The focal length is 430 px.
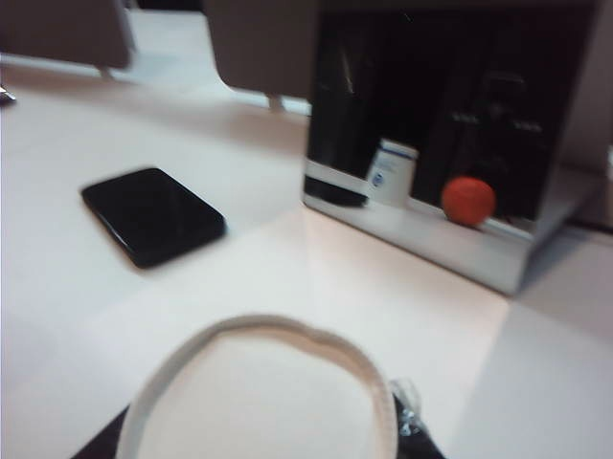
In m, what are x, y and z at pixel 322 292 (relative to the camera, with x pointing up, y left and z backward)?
(-0.044, -0.007, -0.302)

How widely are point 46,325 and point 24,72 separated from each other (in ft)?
2.845

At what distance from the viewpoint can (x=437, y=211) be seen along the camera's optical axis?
0.315 m

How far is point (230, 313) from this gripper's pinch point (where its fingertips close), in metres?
0.199

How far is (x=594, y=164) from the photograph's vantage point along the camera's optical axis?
1.333ft

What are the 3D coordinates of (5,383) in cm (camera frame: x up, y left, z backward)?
(-8.9, 17.5, -24.9)

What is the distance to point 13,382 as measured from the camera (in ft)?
0.819

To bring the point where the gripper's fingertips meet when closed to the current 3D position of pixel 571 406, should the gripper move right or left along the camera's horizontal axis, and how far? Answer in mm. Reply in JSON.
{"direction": "right", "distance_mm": 140}

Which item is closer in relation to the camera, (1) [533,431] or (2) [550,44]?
(1) [533,431]

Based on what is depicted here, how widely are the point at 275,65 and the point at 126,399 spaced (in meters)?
0.473

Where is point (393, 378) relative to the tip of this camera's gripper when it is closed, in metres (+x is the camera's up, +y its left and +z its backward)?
(-0.046, -0.054, -0.145)

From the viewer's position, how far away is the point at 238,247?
0.350m

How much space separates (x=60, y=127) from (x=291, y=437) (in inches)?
25.87

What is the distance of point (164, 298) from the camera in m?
0.303

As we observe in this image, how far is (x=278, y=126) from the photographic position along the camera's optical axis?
578 mm

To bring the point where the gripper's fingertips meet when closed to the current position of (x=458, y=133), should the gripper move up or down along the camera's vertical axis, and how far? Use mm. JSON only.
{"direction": "up", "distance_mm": 101}

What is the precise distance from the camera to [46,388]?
0.803 ft

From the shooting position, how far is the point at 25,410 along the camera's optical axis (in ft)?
0.767

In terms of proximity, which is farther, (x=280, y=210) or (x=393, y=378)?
(x=280, y=210)

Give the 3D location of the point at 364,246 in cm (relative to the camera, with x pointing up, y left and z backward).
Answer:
(-1.4, -4.1, -34.4)

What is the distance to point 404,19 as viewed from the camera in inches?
11.85

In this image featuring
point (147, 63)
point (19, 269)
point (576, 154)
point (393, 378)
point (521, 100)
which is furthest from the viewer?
point (147, 63)

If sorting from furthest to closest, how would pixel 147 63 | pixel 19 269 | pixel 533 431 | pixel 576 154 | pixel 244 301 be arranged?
pixel 147 63 → pixel 576 154 → pixel 19 269 → pixel 244 301 → pixel 533 431

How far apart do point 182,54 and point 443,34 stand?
2.813 feet

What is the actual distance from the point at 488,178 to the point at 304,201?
16.8 centimetres

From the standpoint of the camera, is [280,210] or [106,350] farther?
[280,210]

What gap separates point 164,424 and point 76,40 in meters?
0.905
